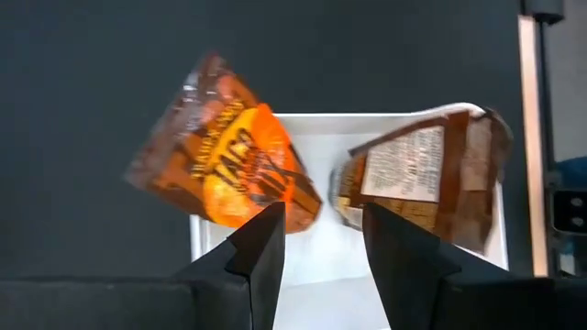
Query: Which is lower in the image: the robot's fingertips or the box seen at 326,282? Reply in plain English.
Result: The box seen at 326,282 is lower in the image.
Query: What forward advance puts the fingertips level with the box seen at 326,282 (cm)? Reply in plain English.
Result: Looking down the gripper's axis, the fingertips are behind the box seen at 326,282 by 10.5 centimeters.
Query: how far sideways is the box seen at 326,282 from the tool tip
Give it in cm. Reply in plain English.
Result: Seen from the wrist camera, the box seen at 326,282 is offset from the fingertips by 1.5 centimeters right.
